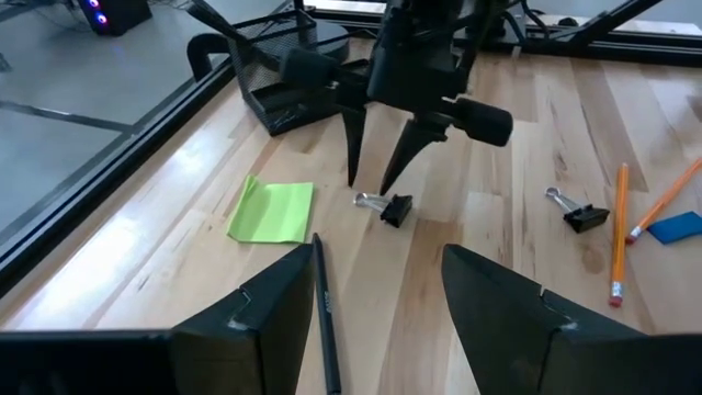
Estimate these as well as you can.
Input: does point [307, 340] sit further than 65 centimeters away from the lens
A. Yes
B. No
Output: B
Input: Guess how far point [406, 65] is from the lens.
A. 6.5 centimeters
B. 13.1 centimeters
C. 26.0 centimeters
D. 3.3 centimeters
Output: C
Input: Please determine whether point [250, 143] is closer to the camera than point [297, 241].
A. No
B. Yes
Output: A
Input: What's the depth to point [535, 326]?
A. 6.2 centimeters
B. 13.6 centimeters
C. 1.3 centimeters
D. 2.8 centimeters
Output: A
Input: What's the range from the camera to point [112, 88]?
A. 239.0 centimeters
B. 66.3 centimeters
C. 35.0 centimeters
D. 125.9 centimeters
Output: A
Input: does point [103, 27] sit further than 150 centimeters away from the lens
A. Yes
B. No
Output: A
